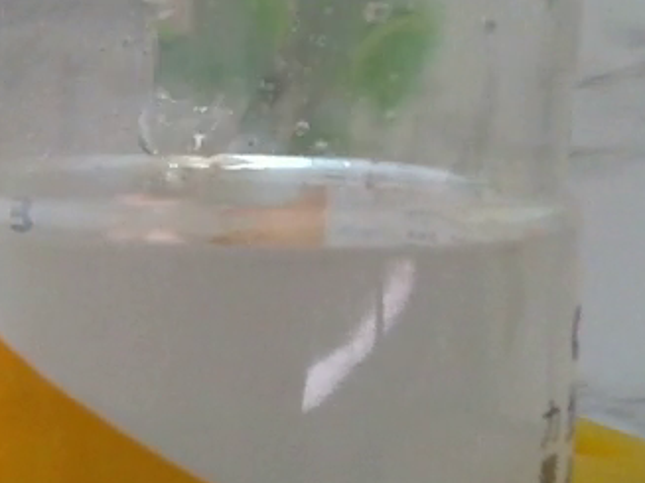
### Next: the spot at 135,357 or the spot at 588,462, which is closer to the camera?
the spot at 135,357

### Please verify whether the lens is less than 1 in from the spot at 68,434. (yes/no)
no

### Which object lies further away from the lens, the spot at 115,286 or the spot at 642,379?
the spot at 642,379

